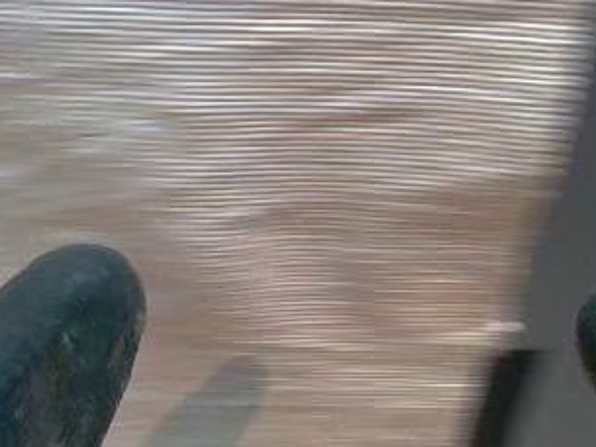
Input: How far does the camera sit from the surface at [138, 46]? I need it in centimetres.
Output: about 18.9cm
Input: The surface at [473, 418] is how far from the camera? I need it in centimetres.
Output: about 24.5cm
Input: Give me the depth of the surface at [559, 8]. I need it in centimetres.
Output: about 18.8cm
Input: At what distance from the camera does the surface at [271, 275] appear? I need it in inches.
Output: about 8.5in
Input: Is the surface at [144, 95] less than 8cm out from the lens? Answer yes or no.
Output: no
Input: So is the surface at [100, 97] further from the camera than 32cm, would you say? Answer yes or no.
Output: no
